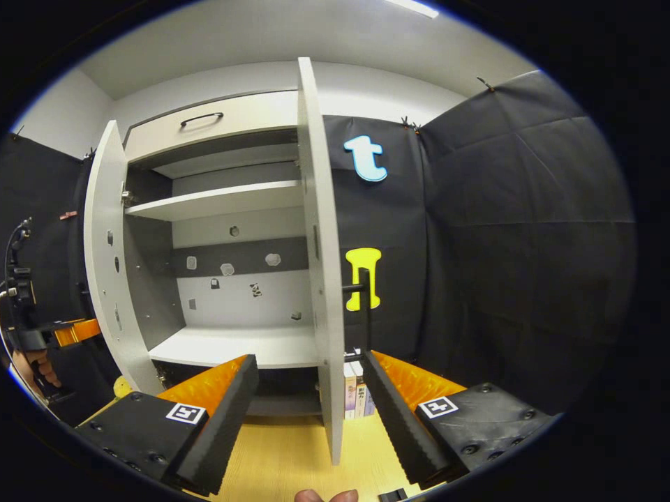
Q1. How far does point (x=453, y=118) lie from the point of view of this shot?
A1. 491 mm.

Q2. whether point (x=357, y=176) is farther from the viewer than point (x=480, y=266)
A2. Yes.

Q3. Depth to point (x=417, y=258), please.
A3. 688 mm.

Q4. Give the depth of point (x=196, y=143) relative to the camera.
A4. 259 mm.

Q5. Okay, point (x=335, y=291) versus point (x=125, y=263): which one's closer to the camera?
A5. Point (x=335, y=291).

